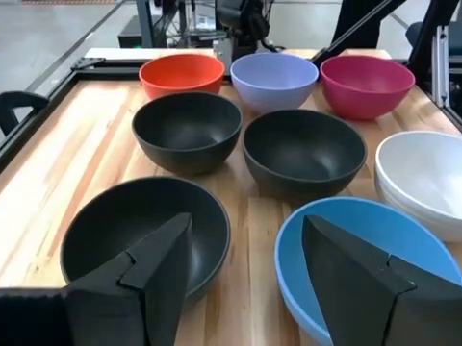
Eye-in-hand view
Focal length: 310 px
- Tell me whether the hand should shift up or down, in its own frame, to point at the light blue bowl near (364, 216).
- Down.
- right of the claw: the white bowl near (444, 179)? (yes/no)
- Yes.
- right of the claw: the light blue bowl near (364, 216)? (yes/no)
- Yes.
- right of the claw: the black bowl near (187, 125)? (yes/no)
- No.
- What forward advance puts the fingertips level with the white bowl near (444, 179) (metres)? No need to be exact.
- 0.27 metres.
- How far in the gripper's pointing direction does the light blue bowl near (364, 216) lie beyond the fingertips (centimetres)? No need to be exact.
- 18 centimetres.
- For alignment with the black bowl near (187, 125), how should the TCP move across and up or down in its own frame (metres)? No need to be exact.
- Left by 0.07 metres, down by 0.04 metres.
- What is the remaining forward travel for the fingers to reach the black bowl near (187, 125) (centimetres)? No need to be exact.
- 39 centimetres.
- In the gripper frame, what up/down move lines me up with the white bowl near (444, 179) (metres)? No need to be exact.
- Down by 0.08 metres.
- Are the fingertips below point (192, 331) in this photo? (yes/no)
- No.
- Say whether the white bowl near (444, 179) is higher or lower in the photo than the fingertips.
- Higher.
